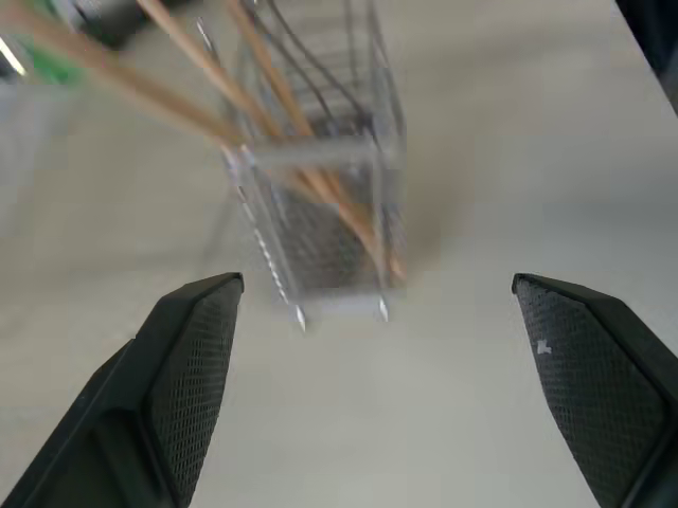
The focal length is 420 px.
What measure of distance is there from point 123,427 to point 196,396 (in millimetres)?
16

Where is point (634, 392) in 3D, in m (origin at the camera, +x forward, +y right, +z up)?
(0.062, 0.045, -0.021)

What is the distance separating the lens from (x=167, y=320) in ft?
0.23

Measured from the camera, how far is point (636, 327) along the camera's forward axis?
69mm

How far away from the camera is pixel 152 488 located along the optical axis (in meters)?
0.06

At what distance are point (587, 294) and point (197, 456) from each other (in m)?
0.08

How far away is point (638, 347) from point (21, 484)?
8.8 cm

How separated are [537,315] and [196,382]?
0.07 metres

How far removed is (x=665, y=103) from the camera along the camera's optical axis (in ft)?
1.35

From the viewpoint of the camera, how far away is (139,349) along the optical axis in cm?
6.4

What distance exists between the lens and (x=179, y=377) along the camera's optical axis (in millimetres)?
66

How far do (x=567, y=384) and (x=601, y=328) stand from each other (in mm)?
17

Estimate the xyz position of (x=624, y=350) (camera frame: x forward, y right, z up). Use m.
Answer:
(0.065, 0.045, -0.015)

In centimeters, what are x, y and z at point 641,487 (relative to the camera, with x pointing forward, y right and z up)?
(6.2, 4.5, -3.5)

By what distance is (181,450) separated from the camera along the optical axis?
0.217 feet

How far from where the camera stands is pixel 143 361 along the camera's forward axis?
0.06 m

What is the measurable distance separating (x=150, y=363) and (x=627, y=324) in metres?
0.08

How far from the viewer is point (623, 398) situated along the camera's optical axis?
65mm
